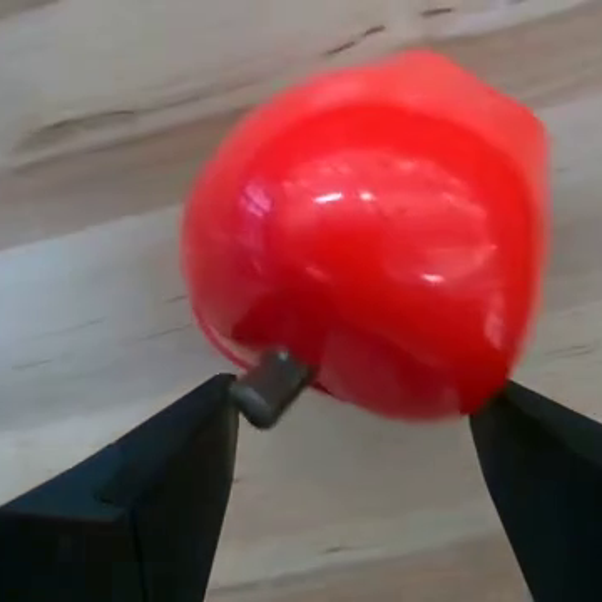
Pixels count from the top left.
Going by the picture from the wrist, should the gripper shift up or shift down to point at the glossy red fruit at x=363, y=216? Return JSON.

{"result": "up"}

